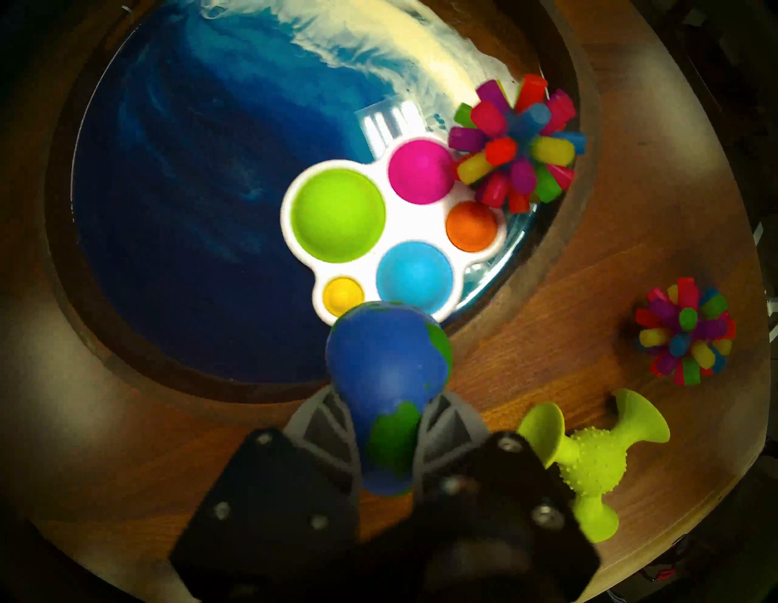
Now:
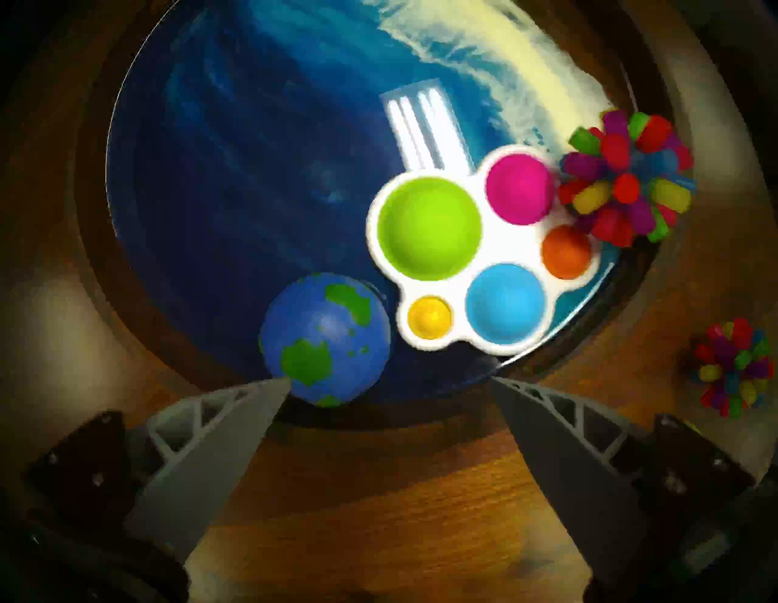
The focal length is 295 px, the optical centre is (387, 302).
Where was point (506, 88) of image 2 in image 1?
[408, 81]
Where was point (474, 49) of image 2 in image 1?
[377, 49]
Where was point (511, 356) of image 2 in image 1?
hidden
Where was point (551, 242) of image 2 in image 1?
[454, 217]
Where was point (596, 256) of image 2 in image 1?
[503, 226]
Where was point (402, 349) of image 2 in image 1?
[320, 326]
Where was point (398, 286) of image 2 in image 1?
[312, 270]
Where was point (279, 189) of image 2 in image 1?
[206, 192]
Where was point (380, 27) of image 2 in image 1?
[292, 41]
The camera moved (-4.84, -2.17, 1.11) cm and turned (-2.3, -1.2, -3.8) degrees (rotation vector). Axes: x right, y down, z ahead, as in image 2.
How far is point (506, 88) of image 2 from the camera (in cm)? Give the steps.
In image 1: (408, 81)
Lens distortion: too large to triangulate
Estimated depth ≈ 17.2 cm
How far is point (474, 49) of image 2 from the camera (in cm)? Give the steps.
In image 1: (377, 49)
Lens distortion: too large to triangulate
Estimated depth ≈ 17.0 cm
